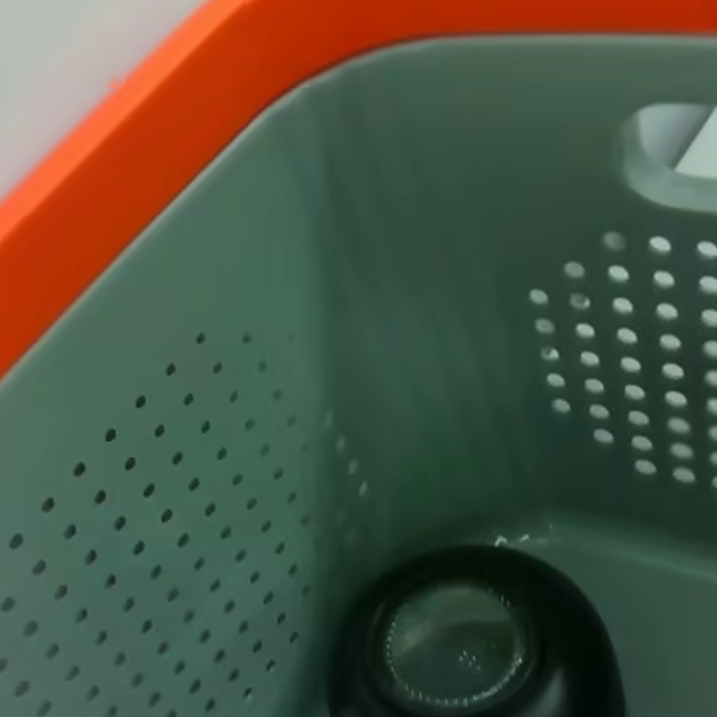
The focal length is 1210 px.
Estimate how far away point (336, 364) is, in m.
0.305
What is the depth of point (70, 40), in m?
0.239
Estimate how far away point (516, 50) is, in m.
0.241
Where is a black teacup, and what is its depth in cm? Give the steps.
Pixel: (470, 686)
Edges: (329, 698), (620, 683)
Span in the image = sqrt((620 - 329)^2 + (698 - 683)^2) = 291 px
Physical span ≈ 7.2 cm
Distance = focal length * physical span / span in the image = 1210 * 7.2 / 291 = 29.9 cm
